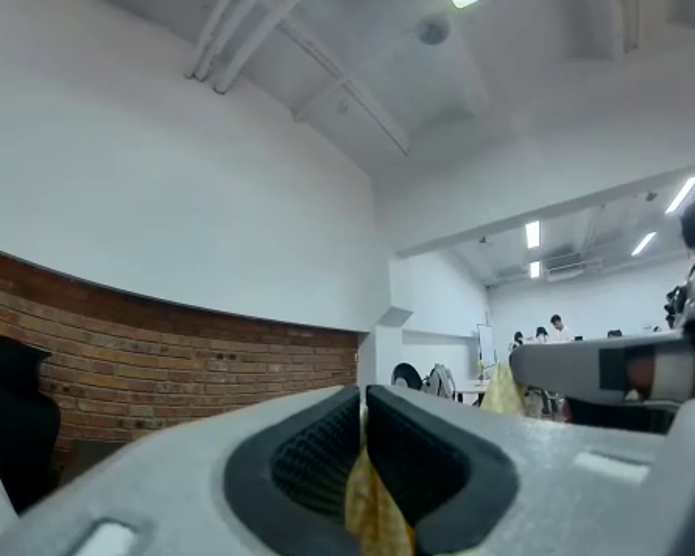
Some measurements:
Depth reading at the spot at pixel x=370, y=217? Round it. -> 230 centimeters
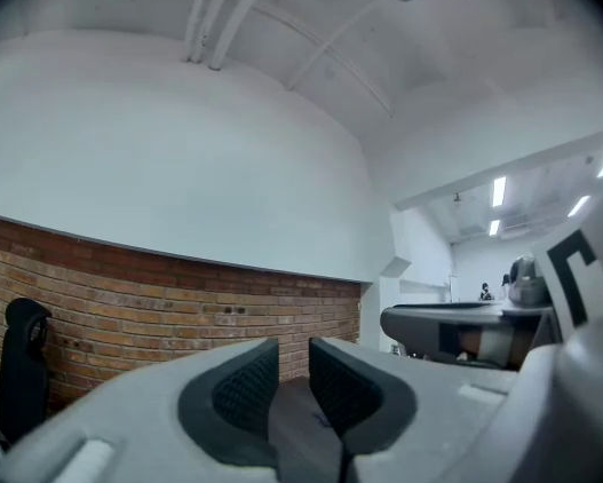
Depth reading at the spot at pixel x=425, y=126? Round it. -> 132 centimeters
